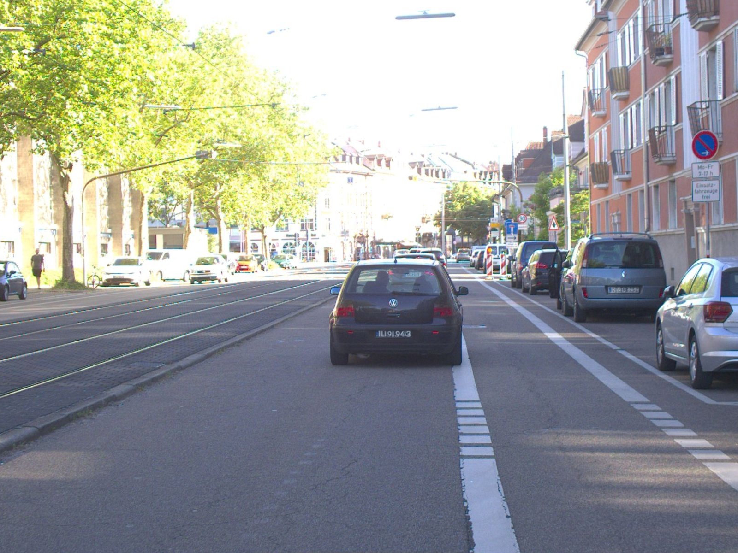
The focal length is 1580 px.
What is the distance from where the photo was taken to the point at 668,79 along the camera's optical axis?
52.9m

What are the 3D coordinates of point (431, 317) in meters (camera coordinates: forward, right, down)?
(19.39, 0.76, 0.50)

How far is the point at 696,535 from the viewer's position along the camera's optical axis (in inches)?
340

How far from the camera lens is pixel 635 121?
6144 centimetres

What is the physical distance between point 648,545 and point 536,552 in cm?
60

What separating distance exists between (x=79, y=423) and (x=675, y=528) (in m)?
6.36

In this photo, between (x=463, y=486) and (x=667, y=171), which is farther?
(x=667, y=171)

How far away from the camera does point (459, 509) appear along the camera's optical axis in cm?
928

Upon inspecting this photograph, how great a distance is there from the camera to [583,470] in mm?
10904

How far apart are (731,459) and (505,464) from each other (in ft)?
5.66

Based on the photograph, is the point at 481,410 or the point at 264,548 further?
the point at 481,410

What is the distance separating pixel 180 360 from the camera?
20252 millimetres

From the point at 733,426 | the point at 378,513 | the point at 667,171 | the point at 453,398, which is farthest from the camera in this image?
the point at 667,171

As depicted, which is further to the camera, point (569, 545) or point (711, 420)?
point (711, 420)

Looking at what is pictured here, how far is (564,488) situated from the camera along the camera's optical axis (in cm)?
1007

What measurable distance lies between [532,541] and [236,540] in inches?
61.2

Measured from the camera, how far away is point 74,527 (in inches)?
341

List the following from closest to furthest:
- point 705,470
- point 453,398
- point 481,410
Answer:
point 705,470
point 481,410
point 453,398

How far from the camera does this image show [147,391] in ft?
54.5

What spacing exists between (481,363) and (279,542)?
1255 cm

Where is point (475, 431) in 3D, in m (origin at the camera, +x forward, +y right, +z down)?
(13.17, 0.89, 1.28)

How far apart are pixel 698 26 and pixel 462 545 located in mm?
40061

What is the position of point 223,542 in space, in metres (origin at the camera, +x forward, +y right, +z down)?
(8.32, -0.77, 1.39)
